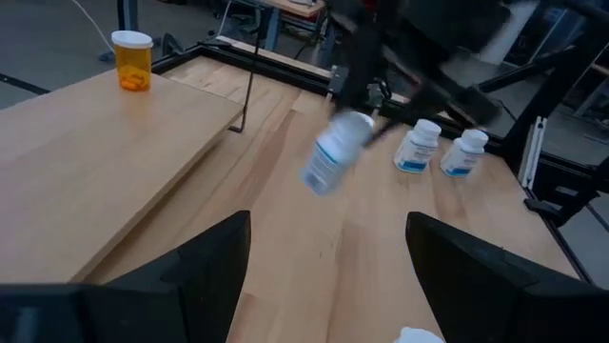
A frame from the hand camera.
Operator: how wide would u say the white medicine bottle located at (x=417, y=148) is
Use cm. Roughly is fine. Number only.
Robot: 5
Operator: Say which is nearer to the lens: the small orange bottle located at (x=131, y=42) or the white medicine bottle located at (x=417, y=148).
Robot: small orange bottle
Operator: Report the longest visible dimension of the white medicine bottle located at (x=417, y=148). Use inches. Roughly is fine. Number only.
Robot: 4
